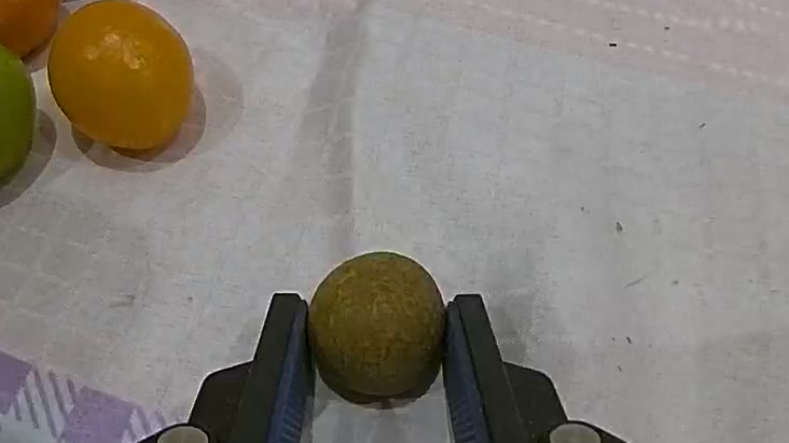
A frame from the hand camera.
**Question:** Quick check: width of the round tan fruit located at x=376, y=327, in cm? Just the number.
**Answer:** 2.4

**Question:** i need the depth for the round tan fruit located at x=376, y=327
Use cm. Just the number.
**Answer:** 10.8

